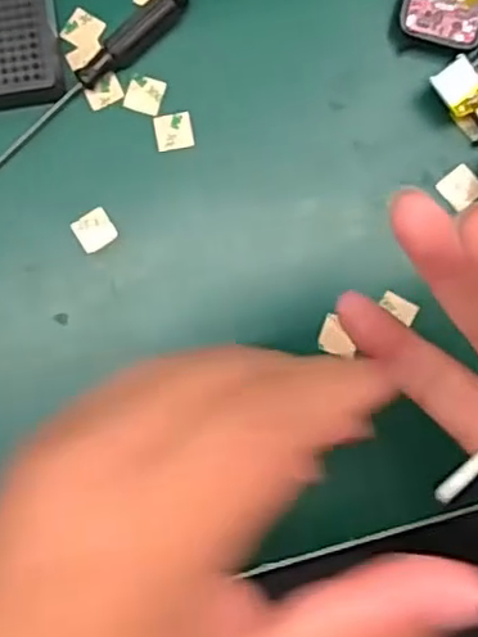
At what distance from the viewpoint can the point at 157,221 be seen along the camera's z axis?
0.327 m

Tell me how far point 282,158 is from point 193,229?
0.049 metres

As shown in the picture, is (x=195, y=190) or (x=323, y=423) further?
(x=195, y=190)

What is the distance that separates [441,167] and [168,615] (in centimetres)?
22.6

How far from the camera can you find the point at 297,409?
0.189 meters

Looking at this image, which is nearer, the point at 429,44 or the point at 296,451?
the point at 296,451

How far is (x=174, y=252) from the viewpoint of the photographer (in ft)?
1.073

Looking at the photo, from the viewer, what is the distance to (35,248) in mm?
325

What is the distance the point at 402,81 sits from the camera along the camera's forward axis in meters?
0.327

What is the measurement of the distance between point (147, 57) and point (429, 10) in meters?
0.123

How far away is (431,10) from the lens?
0.318 meters

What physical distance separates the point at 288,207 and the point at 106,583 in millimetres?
192

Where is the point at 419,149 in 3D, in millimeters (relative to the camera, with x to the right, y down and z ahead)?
(77, -73, 327)

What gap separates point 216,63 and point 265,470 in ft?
0.673

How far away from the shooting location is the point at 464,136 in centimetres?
32.7

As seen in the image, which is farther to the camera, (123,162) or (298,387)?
(123,162)

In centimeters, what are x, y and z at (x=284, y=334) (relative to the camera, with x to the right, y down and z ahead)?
(1.9, 0.6, 32.8)

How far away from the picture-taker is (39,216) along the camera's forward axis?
324 mm

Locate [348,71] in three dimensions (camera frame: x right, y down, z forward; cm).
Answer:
(4.8, -10.8, 32.8)

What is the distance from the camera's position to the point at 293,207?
326mm

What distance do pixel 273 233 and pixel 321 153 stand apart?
1.60 inches
